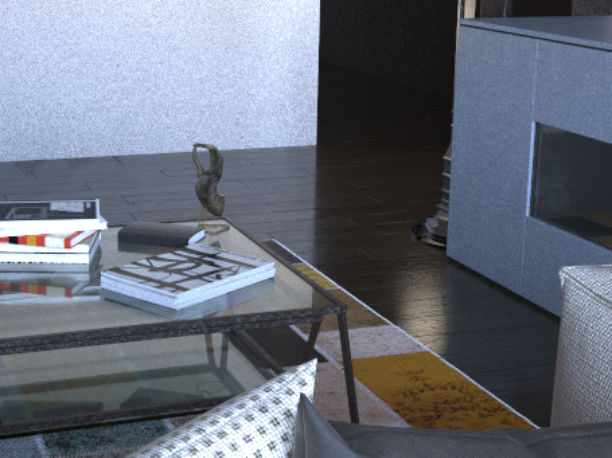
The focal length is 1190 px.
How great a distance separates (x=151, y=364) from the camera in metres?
2.63

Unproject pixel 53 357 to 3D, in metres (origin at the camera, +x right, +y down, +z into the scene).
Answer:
(-0.57, 0.29, 2.65)

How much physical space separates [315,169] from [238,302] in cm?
328

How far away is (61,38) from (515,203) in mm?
2732

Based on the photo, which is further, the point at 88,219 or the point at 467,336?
the point at 467,336

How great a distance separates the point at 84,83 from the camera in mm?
5724

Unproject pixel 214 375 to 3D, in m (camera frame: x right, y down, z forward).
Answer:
(-0.20, 0.32, 2.58)

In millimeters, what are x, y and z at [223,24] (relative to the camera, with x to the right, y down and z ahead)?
(-410, -1022, 5918)

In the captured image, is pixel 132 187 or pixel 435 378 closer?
pixel 435 378

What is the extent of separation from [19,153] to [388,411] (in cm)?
331

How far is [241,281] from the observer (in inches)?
98.0

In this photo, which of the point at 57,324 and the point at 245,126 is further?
the point at 245,126

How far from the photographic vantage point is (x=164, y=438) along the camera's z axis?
104cm

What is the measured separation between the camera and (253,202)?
499 cm

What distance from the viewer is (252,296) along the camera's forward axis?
2.44 metres

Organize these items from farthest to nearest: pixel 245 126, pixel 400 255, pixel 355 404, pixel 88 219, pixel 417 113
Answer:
pixel 417 113
pixel 245 126
pixel 400 255
pixel 88 219
pixel 355 404

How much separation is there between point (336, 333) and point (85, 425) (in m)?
1.22

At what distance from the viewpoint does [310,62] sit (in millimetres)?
6139

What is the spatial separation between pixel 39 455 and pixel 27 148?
3.32 metres

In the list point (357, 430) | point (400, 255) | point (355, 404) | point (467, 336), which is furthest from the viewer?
point (400, 255)

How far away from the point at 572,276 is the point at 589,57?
5.49 ft

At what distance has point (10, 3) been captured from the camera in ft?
18.0

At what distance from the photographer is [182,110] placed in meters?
5.95
